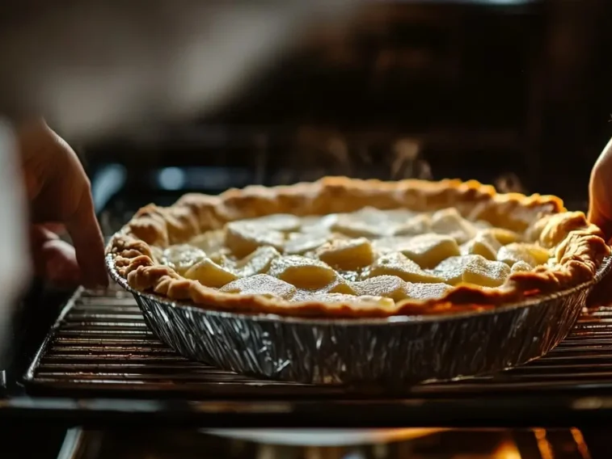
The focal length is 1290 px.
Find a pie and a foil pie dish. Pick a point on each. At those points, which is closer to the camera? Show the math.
Pie: at (359, 247), depth ≈ 68.7 cm
Foil pie dish: at (366, 340), depth ≈ 56.9 cm
Comparison: 56.9 < 68.7
Closer to the camera: foil pie dish
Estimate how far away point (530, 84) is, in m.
0.856
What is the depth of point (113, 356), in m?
0.624
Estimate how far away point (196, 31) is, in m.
0.841
